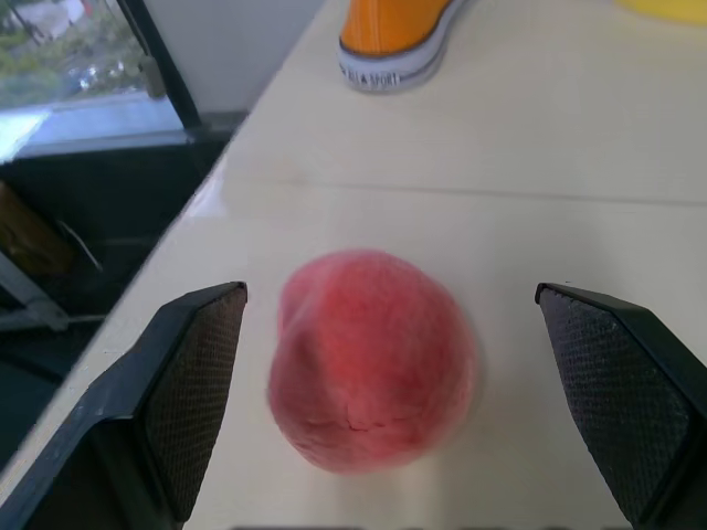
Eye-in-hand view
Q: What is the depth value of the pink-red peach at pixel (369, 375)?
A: 4.5 in.
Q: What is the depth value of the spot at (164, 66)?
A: 34.8 in.
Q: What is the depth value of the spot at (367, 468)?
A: 4.8 in.
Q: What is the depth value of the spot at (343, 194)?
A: 9.5 in.
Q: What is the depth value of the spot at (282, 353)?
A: 5.1 in.
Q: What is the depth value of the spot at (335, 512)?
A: 5.3 in.
